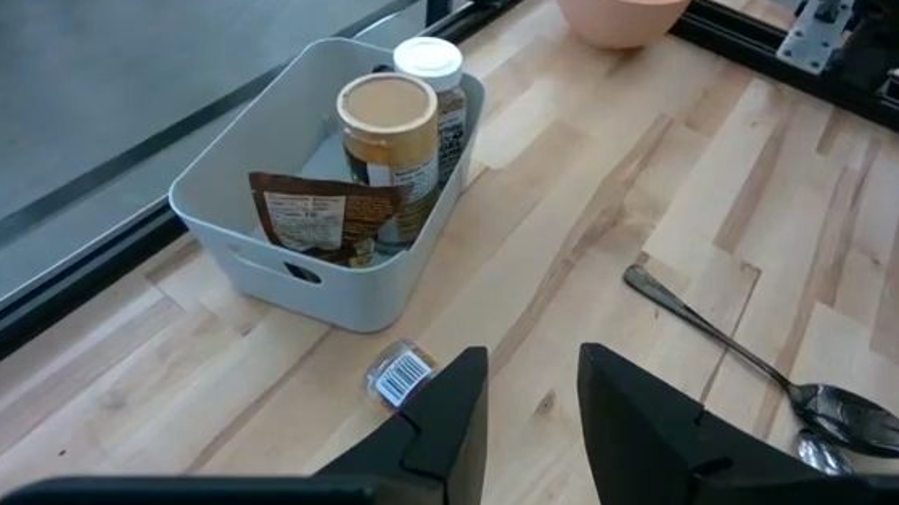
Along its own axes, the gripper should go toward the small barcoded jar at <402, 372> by 6 centimeters left and 9 centimeters down.
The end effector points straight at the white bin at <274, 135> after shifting 16 centimeters left and 2 centimeters up.
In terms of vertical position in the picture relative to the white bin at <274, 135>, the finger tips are further down.
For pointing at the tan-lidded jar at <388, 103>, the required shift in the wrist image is up.
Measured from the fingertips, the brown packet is 21 centimeters away.
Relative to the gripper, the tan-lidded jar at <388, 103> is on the left.
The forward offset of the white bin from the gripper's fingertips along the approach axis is 28 centimeters.
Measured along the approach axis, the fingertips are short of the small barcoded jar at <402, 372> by 15 centimeters.
